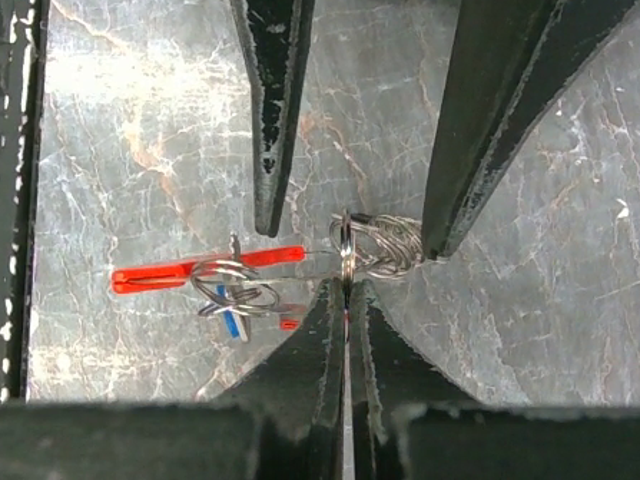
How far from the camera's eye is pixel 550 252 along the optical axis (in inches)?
14.02

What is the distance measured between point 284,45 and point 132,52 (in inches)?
9.97

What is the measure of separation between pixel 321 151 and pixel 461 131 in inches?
8.54

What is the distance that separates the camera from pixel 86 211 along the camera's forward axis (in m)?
0.33

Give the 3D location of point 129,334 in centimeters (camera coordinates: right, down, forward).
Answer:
(-9.8, 4.8, 32.7)

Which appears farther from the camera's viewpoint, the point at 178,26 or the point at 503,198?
the point at 503,198

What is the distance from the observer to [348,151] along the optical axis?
34.1cm

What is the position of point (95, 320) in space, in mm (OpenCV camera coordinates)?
(-115, 41, 325)

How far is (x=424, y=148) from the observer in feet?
1.14

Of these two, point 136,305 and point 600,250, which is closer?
point 136,305

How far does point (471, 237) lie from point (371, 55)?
0.12 metres

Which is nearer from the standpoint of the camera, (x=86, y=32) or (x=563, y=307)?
(x=86, y=32)

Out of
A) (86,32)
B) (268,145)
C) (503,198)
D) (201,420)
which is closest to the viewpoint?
(201,420)

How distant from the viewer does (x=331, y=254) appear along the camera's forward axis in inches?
13.35

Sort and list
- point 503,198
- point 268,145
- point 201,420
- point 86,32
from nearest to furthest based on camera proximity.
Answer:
point 201,420 < point 268,145 < point 86,32 < point 503,198

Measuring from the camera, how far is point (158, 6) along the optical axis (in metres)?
0.33

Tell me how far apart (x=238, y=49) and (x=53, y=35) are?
94 millimetres

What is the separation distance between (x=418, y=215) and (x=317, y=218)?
0.06 metres

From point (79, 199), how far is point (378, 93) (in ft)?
0.55

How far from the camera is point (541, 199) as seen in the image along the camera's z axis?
1.167 feet

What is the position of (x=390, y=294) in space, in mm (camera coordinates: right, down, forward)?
(39, 30, 343)

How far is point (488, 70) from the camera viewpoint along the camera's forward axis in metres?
0.11

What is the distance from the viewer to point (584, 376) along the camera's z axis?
0.36m
